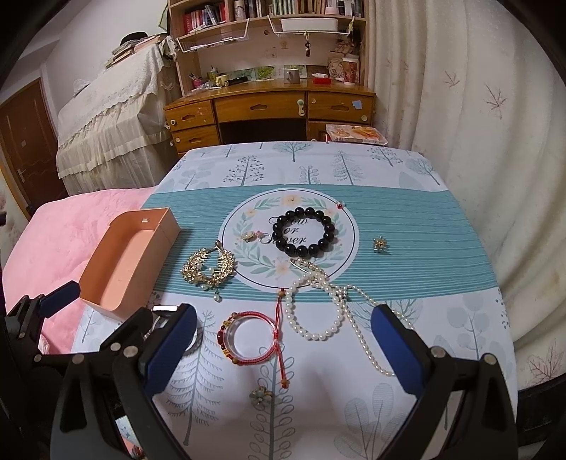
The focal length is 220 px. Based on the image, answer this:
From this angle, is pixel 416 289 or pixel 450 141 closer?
pixel 416 289

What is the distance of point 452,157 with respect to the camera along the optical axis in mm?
367

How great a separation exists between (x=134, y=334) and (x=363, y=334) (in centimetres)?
21.3

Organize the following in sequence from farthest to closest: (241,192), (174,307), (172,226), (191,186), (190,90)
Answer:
(190,90) > (191,186) > (241,192) > (172,226) > (174,307)

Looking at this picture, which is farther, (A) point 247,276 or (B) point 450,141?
(B) point 450,141

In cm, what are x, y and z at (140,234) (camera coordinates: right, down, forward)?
(-26.3, -1.7, 33.4)

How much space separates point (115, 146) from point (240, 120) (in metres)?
0.922

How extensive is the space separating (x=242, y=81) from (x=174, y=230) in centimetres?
143.7

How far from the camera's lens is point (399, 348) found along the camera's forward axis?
7.6cm

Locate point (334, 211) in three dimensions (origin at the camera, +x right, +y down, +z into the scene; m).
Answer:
(0.081, -0.052, 0.338)

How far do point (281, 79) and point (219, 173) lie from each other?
1176mm

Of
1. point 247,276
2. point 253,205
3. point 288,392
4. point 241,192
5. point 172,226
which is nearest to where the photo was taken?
point 288,392

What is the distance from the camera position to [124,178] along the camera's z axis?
1.245 meters

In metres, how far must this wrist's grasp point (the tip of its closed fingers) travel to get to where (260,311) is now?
0.118

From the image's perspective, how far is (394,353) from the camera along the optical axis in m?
0.080

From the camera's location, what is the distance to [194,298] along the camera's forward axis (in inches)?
9.91

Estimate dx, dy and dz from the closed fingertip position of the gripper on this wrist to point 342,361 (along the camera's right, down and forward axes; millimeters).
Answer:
(59, 83, 63)

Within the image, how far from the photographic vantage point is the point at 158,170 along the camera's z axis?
3.950ft

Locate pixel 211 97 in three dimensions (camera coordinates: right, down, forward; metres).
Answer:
(-0.394, -0.792, 0.930)

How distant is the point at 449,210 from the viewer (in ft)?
1.067

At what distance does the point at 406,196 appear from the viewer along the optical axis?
0.356 m

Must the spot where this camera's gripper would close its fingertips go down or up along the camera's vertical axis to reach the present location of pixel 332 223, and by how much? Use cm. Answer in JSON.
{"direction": "up", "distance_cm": 6.7}

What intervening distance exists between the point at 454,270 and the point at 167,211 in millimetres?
440

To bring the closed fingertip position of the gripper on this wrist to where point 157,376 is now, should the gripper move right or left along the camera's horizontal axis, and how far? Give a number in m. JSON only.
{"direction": "left", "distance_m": 0.051}

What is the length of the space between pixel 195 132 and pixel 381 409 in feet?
4.597

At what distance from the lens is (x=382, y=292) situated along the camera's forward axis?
239mm

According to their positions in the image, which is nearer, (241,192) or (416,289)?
(416,289)
